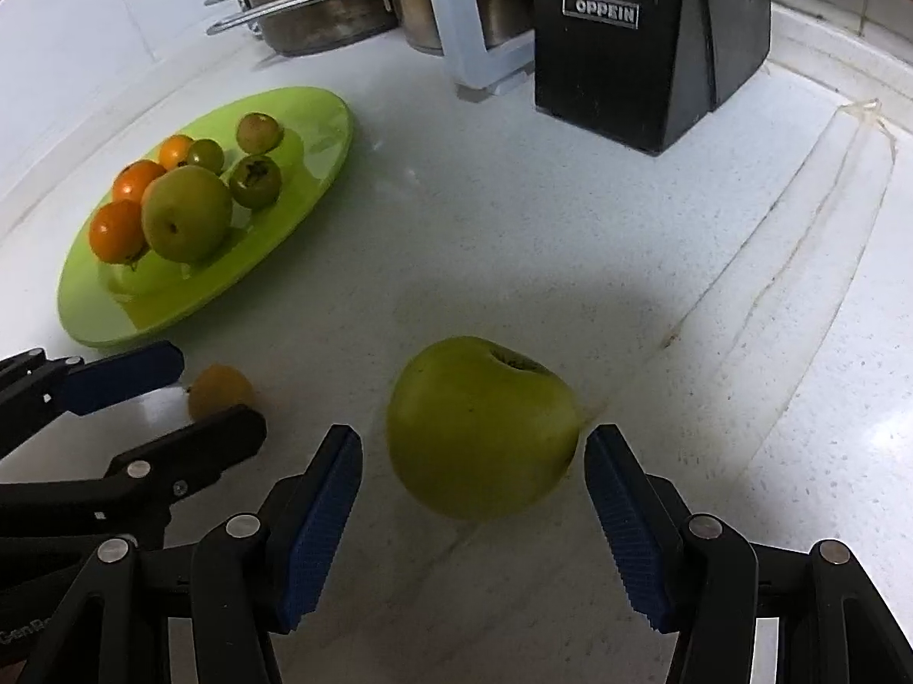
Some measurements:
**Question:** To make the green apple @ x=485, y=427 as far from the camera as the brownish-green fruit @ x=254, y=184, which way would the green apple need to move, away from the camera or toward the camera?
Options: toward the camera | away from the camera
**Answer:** away from the camera

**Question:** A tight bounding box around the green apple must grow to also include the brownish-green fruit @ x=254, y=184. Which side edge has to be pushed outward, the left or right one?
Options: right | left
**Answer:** left

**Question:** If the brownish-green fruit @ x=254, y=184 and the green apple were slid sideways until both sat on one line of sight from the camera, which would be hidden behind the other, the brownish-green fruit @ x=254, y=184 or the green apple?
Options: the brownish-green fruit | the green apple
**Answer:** the brownish-green fruit

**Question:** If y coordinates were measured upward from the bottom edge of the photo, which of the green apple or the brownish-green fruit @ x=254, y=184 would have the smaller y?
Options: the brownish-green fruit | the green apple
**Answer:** the green apple

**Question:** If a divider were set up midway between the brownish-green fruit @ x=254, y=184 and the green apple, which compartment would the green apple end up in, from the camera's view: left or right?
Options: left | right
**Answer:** right

